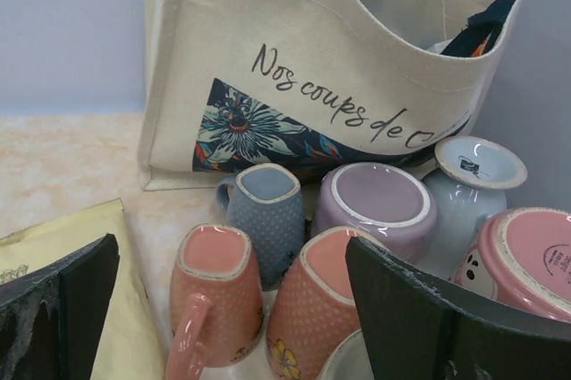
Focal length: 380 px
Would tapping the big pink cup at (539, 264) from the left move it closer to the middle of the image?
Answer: no
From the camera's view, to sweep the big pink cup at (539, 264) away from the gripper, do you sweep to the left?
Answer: no
